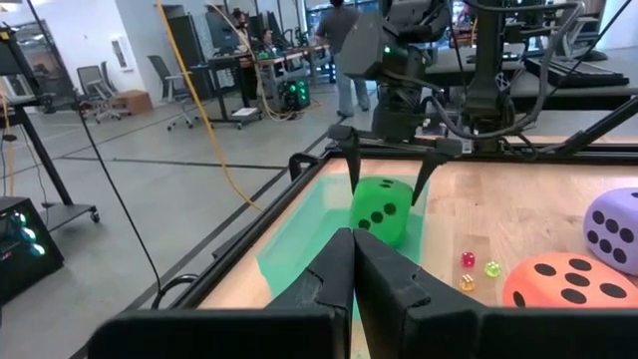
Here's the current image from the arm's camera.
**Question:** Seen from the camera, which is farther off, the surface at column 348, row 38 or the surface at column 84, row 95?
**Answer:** the surface at column 84, row 95

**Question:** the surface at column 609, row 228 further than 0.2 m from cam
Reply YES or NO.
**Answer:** YES

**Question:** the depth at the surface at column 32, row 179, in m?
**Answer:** 3.28 m

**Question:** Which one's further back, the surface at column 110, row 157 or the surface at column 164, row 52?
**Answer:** the surface at column 164, row 52

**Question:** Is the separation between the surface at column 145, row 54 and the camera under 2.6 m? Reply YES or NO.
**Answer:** NO

